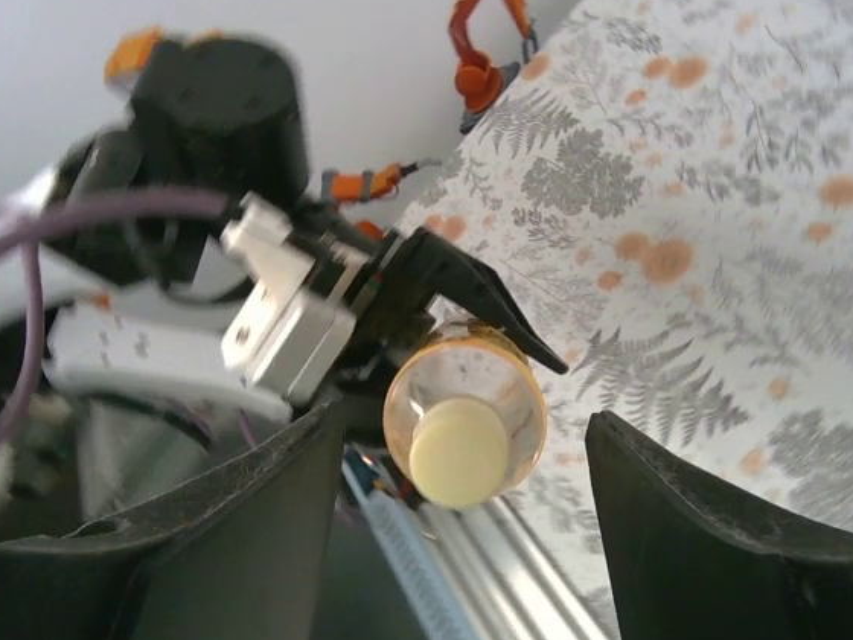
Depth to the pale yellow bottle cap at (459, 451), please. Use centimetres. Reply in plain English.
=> Seen from the camera, the pale yellow bottle cap at (459, 451) lies at a depth of 18 centimetres.
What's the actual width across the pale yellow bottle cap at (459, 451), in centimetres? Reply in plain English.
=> The width of the pale yellow bottle cap at (459, 451) is 3 centimetres.
